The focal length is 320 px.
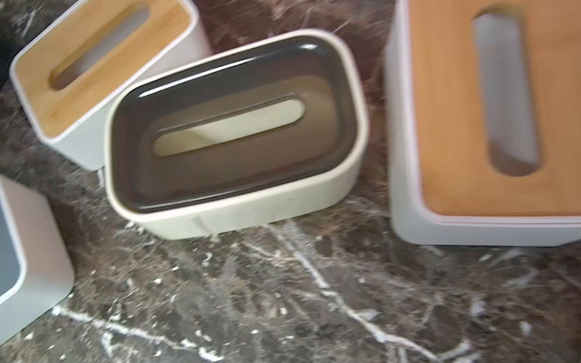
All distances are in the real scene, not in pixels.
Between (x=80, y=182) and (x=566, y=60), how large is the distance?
16.15 inches

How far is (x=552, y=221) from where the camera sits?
21.3 cm

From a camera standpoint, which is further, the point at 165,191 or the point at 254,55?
the point at 254,55

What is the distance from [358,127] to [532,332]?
18.1 centimetres

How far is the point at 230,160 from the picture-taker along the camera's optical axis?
0.232 metres

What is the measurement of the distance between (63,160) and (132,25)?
15.5cm

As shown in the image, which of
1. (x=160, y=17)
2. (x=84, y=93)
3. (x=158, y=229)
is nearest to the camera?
(x=158, y=229)

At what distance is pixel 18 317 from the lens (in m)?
0.242

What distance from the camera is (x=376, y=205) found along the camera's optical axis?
28.3 centimetres

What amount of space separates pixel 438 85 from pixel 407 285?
136mm

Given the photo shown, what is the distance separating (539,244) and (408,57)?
156mm

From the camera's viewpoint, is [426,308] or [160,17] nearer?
[426,308]

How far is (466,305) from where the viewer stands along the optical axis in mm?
253

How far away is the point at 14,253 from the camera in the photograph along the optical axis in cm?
22.8

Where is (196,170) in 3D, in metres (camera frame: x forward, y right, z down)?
(0.231, -0.071, -0.007)

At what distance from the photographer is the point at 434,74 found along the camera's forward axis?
0.254m

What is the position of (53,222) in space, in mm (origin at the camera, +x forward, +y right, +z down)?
(295, -250, 39)

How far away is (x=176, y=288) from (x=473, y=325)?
0.235 metres

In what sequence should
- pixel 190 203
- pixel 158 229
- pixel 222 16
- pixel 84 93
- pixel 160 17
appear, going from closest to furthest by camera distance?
1. pixel 190 203
2. pixel 158 229
3. pixel 84 93
4. pixel 160 17
5. pixel 222 16

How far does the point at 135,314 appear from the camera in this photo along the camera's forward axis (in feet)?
0.857

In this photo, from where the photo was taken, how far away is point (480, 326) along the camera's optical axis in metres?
0.247

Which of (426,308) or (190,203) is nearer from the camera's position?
(190,203)

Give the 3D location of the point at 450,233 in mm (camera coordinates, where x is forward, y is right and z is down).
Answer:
(234, 104, 34)
